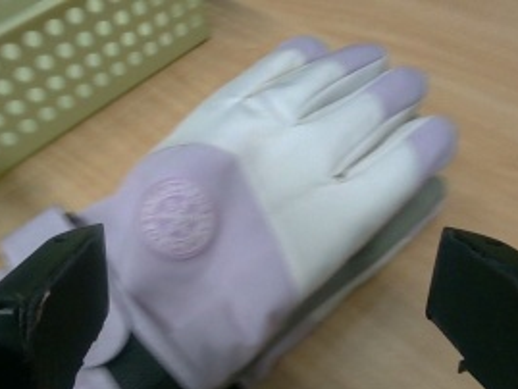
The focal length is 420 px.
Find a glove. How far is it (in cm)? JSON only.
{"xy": [276, 197], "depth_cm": 15.7}
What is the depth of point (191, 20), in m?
0.319
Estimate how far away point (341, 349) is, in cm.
18.8
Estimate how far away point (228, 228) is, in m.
0.156
